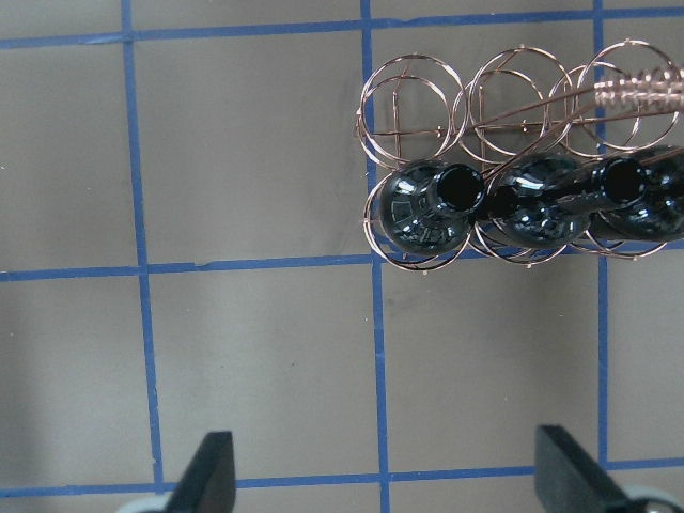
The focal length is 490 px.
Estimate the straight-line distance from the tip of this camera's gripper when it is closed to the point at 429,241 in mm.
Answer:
207

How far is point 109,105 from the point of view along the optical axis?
506 millimetres

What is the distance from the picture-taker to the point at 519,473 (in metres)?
0.54

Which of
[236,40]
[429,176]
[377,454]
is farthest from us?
[377,454]

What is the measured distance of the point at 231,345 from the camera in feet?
1.72

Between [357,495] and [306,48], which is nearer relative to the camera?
[306,48]

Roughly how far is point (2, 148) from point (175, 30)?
218 millimetres

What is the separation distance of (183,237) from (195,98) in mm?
143

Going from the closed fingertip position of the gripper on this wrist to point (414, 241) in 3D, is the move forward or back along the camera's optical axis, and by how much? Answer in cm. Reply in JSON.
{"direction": "forward", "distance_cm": 19.3}

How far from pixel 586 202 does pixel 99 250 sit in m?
0.46

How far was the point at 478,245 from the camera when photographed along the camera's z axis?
0.51m

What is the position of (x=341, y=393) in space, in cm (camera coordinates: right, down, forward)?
(-0.7, 15.1, 52.9)

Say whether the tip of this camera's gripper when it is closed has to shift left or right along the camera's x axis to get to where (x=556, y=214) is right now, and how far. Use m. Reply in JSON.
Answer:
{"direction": "right", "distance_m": 0.128}

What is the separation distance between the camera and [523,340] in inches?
20.65

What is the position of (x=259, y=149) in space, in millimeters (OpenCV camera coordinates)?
(-92, -108, 510)

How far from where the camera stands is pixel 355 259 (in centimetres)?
51.8

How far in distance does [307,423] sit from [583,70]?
46.3 cm

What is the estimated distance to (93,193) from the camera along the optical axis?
1.682ft

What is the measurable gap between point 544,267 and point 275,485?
1.221 feet

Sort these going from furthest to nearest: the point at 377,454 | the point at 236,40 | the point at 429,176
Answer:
the point at 377,454, the point at 236,40, the point at 429,176

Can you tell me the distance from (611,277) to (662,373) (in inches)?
4.71

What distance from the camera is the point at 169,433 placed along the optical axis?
0.53m

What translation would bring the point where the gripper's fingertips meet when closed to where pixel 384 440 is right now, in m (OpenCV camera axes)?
(0.028, 0.142, 0.373)

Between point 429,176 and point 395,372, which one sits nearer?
point 429,176

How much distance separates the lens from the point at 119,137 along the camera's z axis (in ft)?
1.67

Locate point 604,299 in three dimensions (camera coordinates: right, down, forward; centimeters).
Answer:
(27.1, 4.9, 52.2)
